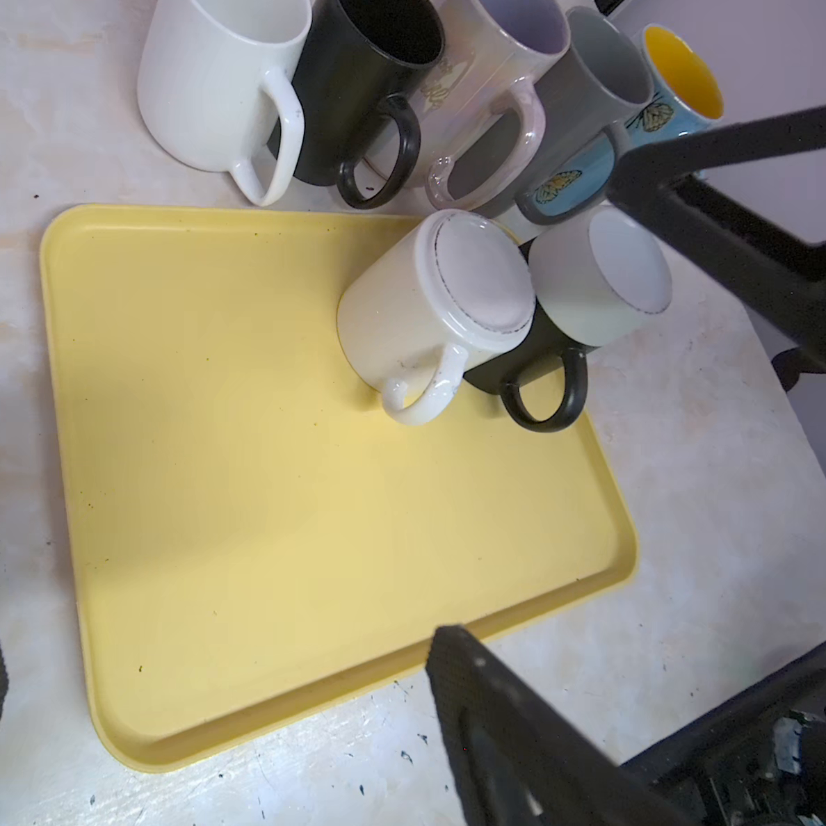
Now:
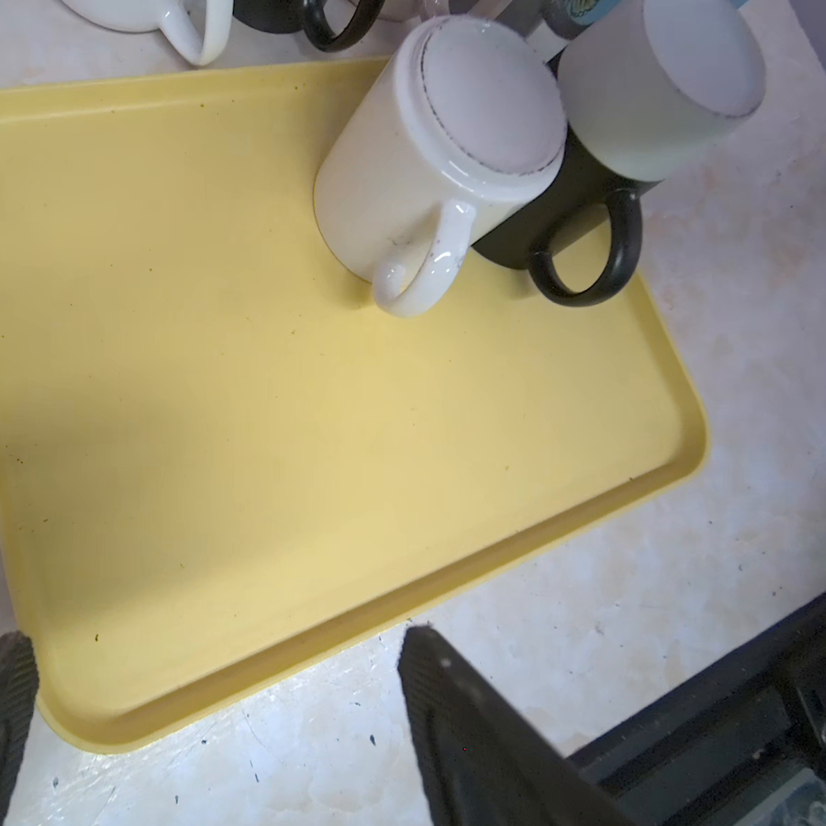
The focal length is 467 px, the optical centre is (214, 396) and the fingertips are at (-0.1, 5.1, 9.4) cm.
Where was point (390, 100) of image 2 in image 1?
[409, 264]
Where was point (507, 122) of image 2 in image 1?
[494, 293]
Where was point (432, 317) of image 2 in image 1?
[428, 426]
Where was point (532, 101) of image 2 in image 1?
[512, 281]
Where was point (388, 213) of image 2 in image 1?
[401, 344]
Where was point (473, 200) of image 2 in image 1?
[466, 346]
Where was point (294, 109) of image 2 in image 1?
[326, 246]
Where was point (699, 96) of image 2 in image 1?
[627, 296]
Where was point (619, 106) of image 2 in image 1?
[572, 290]
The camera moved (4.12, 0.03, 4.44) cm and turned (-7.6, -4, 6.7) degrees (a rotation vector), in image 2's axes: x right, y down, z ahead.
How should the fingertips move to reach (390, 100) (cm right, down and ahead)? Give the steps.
Same point in image 1: (409, 264)
Lens distortion: small, but non-square pixels can throw off triangulation
Depth by eye ≈ 18.8 cm
Right of the camera ≈ 7.1 cm
Down from the camera ≈ -11.2 cm
Offset = (right, down, depth) - fingertips = (7.1, -11.2, 18.8) - (-0.1, 5.1, 9.4) = (7.2, -16.3, 9.4) cm
Is that point where the fingertips would close? no
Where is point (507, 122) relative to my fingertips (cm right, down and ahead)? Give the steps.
Same point in image 1: (494, 293)
Lens distortion: small, but non-square pixels can throw off triangulation
Depth by eye ≈ 18.8 cm
Right of the camera ≈ 11.8 cm
Down from the camera ≈ -10.4 cm
Offset = (right, down, depth) - fingertips = (11.8, -10.4, 18.8) - (-0.1, 5.1, 9.4) = (11.9, -15.5, 9.4) cm
Is that point where the fingertips would close? no
